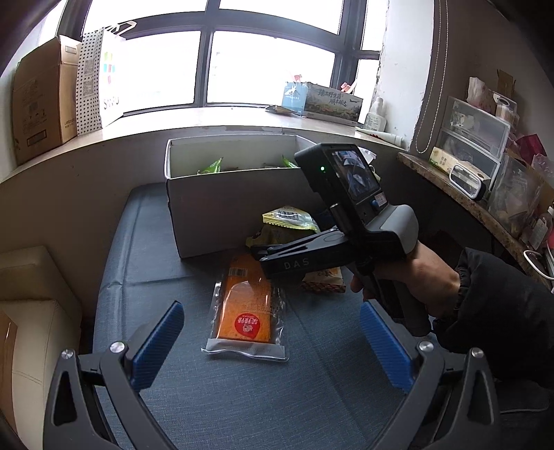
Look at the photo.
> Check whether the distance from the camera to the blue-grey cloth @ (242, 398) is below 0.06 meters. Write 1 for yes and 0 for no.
0
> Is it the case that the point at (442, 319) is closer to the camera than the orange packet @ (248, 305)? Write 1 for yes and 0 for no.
1
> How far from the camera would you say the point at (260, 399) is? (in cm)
15.8
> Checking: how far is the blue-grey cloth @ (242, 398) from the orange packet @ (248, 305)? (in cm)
10.3
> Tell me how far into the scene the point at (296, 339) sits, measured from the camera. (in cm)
21.4
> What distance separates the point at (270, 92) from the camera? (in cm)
89.9
